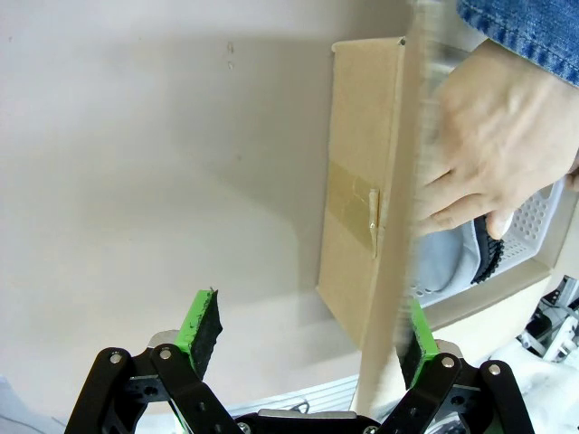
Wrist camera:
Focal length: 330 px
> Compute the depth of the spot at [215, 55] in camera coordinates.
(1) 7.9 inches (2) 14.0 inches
(1)
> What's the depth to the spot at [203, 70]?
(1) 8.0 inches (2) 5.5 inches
(1)
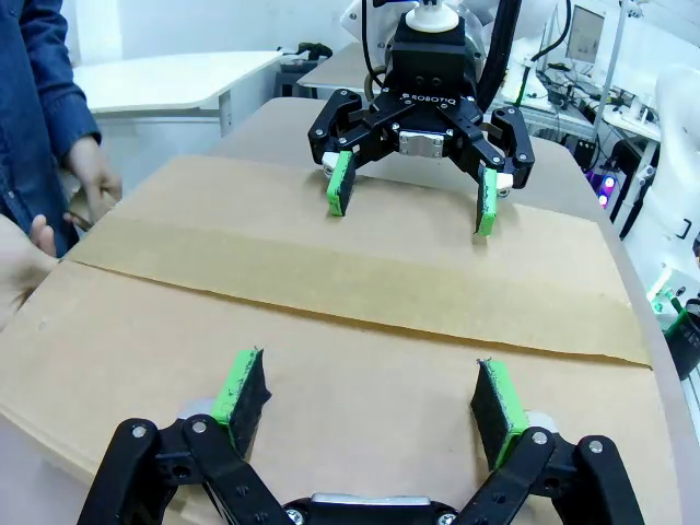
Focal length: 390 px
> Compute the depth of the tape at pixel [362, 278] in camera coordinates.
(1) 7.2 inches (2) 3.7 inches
(1)
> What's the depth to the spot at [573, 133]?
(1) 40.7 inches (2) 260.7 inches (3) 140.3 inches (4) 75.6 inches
(1)
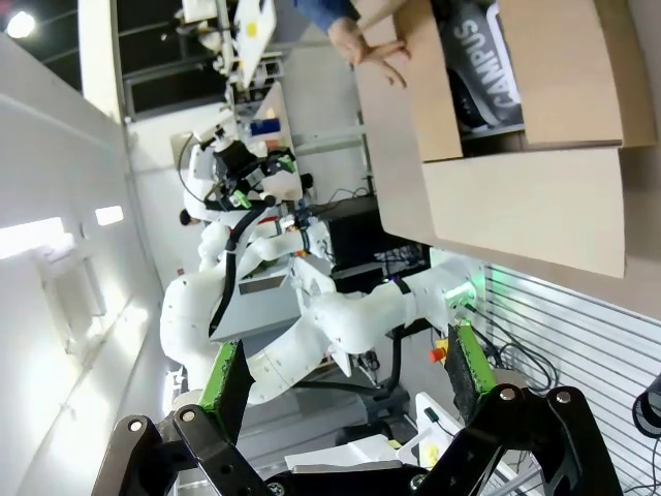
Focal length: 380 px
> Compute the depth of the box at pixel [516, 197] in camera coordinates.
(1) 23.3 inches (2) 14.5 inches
(2)
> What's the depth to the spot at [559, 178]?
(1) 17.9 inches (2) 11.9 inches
(2)
